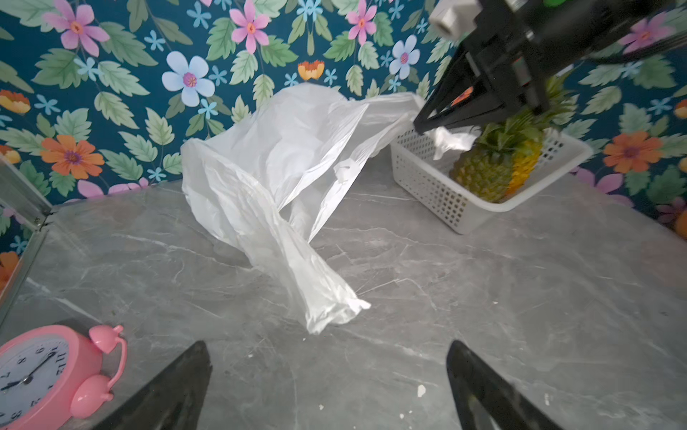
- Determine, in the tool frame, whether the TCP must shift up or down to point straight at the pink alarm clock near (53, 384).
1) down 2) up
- 1
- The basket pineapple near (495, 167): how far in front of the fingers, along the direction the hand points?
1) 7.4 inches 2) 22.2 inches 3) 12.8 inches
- 3
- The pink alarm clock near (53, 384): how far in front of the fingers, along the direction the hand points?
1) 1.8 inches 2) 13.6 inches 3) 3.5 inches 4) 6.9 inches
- 3
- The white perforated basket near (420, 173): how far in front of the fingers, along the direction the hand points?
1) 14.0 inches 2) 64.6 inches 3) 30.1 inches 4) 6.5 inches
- 1
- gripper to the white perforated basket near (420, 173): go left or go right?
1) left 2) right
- 2
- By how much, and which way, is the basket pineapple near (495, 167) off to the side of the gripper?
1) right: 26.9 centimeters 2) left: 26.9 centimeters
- 1
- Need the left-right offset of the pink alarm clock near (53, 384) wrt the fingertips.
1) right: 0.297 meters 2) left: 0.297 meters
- 2
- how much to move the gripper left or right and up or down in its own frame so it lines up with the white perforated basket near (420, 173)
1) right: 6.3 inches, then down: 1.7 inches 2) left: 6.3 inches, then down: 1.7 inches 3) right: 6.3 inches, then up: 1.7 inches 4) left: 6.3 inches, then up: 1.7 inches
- 1
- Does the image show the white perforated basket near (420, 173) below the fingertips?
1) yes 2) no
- 2
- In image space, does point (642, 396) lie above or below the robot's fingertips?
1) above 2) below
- 2
